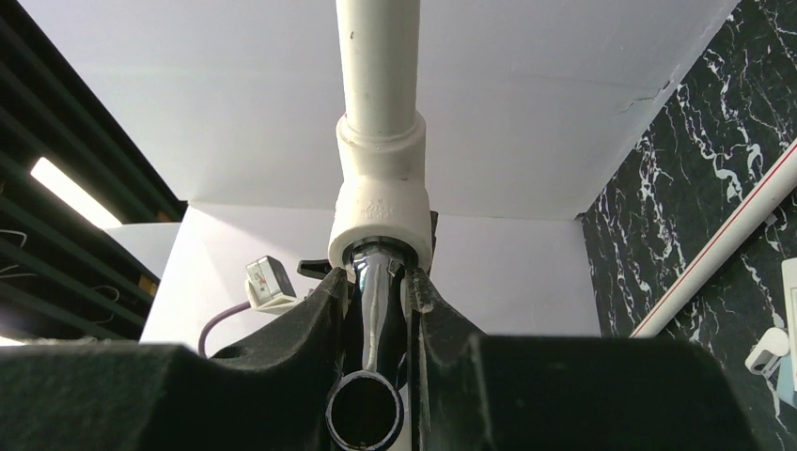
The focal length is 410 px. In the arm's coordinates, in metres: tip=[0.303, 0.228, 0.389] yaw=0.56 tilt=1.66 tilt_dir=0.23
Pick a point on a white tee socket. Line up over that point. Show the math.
White tee socket: pixel (381, 201)
Going straight down, the gripper lands: right of the picture
Error right in the picture ≈ 0.006 m (measured in the arm's xy plane; from this camera angle, the point appears left of the landing spot)
Error up in the picture ≈ -0.028 m
Picture right, in the arm's axes = (cos(yaw), sin(yaw)) = (cos(0.56), sin(0.56)) = (0.847, 0.531)
Picture up, in the arm's axes = (-sin(yaw), cos(yaw)) = (-0.531, 0.847)
Move = error right * picture right + error up * picture up = 0.006 * (0.847, 0.531) + (-0.028) * (-0.531, 0.847) = (0.020, -0.021) m
Goal = tip + move = (0.303, 0.228) + (0.020, -0.021) = (0.323, 0.207) m
Length of the move = sqrt(0.020^2 + (-0.021)^2) = 0.029 m
Lined up before moving (within 0.02 m)? 0.029 >= 0.02, so no
